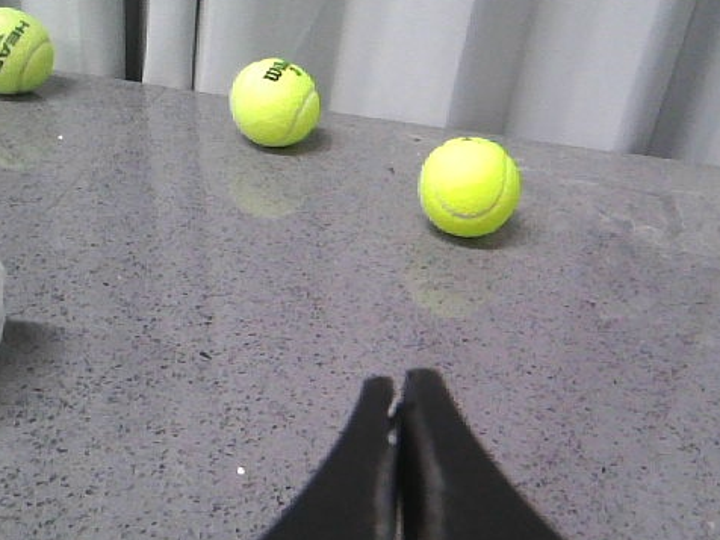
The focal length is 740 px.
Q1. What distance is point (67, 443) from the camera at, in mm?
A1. 310 millimeters

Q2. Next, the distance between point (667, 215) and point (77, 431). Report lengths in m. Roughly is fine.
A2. 0.45 meters

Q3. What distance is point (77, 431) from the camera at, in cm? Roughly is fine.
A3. 32 centimeters

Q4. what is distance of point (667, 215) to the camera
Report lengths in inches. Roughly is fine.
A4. 22 inches

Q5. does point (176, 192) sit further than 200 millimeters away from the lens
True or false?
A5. True

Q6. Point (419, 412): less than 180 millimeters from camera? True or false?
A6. True

